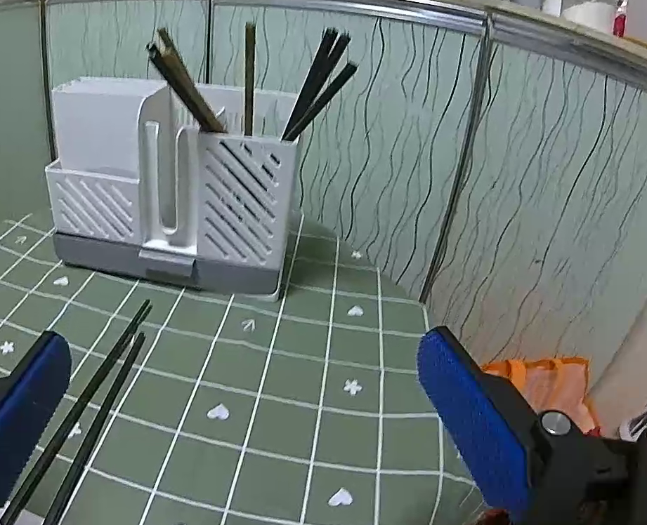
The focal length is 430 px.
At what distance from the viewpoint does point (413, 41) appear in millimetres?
564

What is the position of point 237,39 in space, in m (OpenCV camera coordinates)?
(-0.131, -0.367, 0.634)

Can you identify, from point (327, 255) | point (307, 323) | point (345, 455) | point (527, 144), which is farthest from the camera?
point (527, 144)

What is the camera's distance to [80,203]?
1.182 feet

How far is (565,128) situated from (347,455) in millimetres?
534

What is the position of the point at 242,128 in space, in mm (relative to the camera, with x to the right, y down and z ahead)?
(-77, -129, 398)

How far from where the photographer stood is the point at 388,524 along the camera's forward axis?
24.8 centimetres

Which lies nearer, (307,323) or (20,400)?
(20,400)

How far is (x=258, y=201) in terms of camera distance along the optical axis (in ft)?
1.18

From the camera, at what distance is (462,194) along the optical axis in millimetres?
647

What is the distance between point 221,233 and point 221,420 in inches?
6.50

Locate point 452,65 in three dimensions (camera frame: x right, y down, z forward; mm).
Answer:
(198, -277, 565)

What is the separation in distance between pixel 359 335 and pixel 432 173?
14.12 inches

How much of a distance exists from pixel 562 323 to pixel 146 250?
69.8 cm

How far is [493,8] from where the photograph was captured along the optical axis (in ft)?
1.65

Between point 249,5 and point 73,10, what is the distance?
419 mm

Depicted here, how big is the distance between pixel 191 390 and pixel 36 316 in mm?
166

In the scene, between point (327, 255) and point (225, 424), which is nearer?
point (225, 424)

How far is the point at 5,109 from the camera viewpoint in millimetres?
703

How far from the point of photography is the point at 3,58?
0.65m

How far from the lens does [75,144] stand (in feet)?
1.15

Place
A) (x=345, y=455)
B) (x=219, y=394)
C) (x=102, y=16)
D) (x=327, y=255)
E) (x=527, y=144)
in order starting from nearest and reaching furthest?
(x=345, y=455) < (x=219, y=394) < (x=327, y=255) < (x=527, y=144) < (x=102, y=16)

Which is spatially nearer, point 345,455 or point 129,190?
point 345,455
